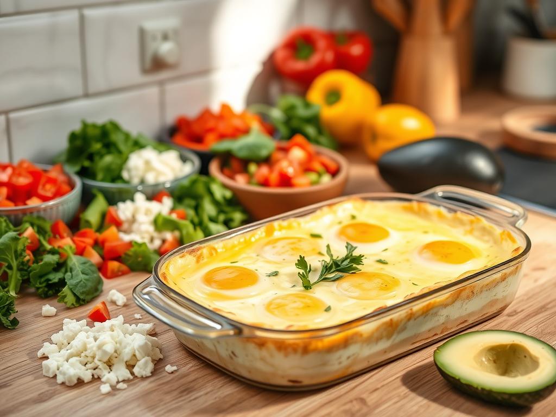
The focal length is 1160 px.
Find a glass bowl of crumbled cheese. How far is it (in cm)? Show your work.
Pixel: (146, 174)
Edge pixels: (83, 195), (198, 157)
Size in the image = sqrt((198 - 83)^2 + (195 - 157)^2) = 121 px
True size: about 13.1 cm
Depth = focal length * true size / size in the image = 1160 * 13.1 / 121 = 125.6 cm
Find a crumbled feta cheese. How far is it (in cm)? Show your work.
Pixel: (100, 352)
Edge pixels: (39, 357), (159, 348)
Size in the image = sqrt((159 - 39)^2 + (357 - 348)^2) = 120 px
True size: about 10.3 cm
Depth = focal length * true size / size in the image = 1160 * 10.3 / 120 = 99.6 cm
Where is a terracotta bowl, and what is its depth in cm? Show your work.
Pixel: (283, 194)
Edge pixels: (210, 175), (345, 183)
Size in the image = sqrt((345 - 210)^2 + (183 - 175)^2) = 135 px
True size: about 14.7 cm
Depth = focal length * true size / size in the image = 1160 * 14.7 / 135 = 126.3 cm
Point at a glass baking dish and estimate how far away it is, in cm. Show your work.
Pixel: (350, 336)
Edge pixels: (186, 347), (528, 255)
Size in the image = sqrt((528 - 186)^2 + (347 - 255)^2) = 354 px
True size: about 29.8 cm
Depth = focal length * true size / size in the image = 1160 * 29.8 / 354 = 97.6 cm
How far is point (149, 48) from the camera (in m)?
1.389
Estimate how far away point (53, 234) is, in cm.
117.1
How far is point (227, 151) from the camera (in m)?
1.348
